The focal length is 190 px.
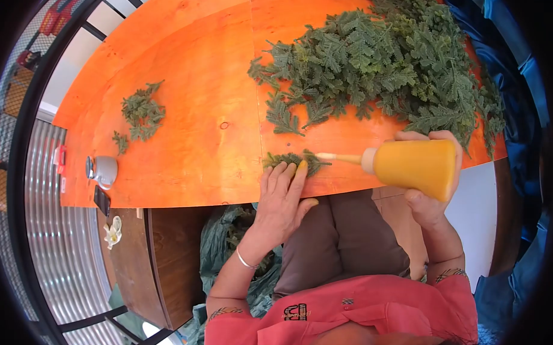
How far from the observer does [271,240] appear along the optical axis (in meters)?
0.29

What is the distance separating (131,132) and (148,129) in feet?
0.23

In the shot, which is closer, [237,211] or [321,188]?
[321,188]

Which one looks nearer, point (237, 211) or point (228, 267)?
point (228, 267)

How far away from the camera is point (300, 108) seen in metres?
0.36

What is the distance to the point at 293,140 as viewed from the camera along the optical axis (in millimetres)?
349

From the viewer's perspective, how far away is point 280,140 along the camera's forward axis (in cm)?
35.4

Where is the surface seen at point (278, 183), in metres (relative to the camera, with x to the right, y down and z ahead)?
(0.004, 0.018, 0.298)

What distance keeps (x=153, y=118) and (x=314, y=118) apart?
1.371ft

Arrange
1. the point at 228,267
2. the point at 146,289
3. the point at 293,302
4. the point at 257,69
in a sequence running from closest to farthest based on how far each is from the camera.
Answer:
1. the point at 293,302
2. the point at 228,267
3. the point at 257,69
4. the point at 146,289

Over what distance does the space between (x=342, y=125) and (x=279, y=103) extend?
12.9 centimetres

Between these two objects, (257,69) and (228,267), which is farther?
(257,69)

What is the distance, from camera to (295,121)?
1.122 feet

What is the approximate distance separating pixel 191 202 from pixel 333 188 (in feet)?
0.96

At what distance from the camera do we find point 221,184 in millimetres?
365

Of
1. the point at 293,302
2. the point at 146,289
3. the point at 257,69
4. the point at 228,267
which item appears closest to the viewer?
the point at 293,302

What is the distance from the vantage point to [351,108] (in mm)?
329

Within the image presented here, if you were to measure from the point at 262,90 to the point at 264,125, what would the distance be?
8.5 centimetres

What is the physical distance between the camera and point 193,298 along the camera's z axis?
1.708 ft

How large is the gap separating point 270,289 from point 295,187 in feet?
1.24

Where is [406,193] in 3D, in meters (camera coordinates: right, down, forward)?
(0.112, 0.019, 0.131)

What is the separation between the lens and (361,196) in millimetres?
343

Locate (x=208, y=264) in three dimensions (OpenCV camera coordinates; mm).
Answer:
(-241, 333, 575)
